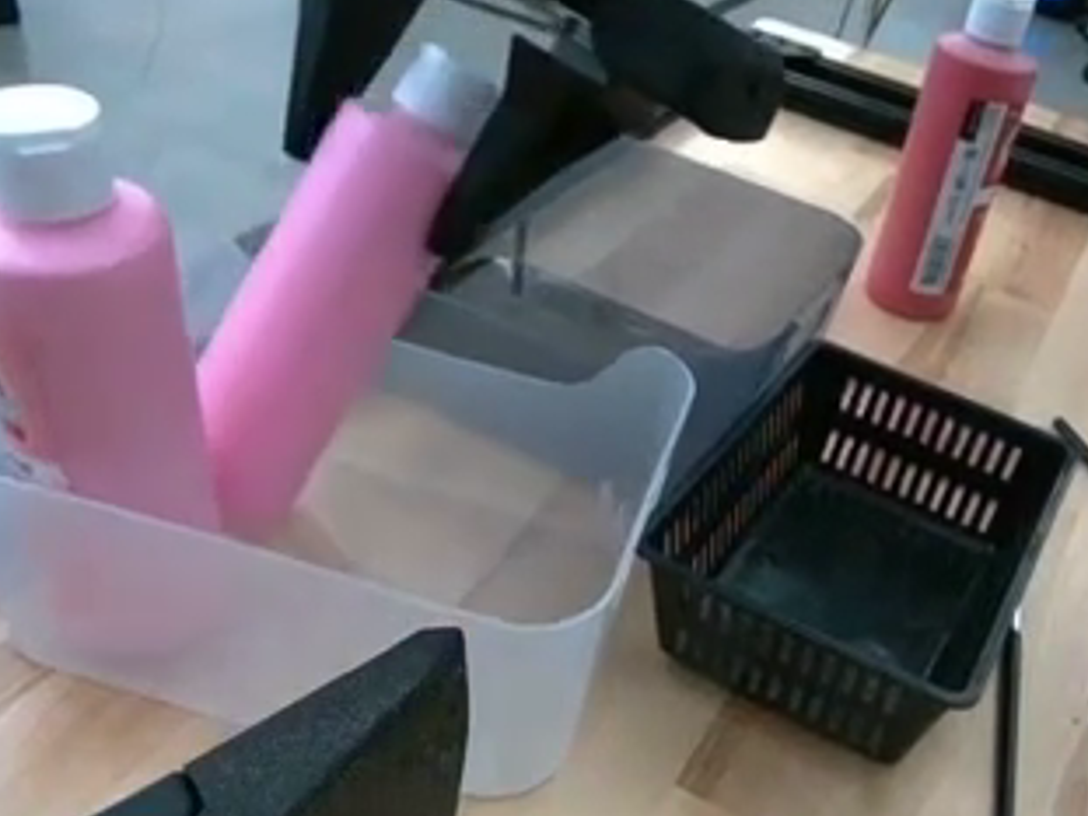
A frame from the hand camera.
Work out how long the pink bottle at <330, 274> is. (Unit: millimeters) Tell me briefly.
The real-world length of the pink bottle at <330, 274> comes to approximately 151 millimeters.
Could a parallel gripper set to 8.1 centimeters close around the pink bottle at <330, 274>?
Yep
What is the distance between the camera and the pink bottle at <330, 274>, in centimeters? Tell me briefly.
Along the camera's viewing axis, the pink bottle at <330, 274> is 34.3 centimeters out.
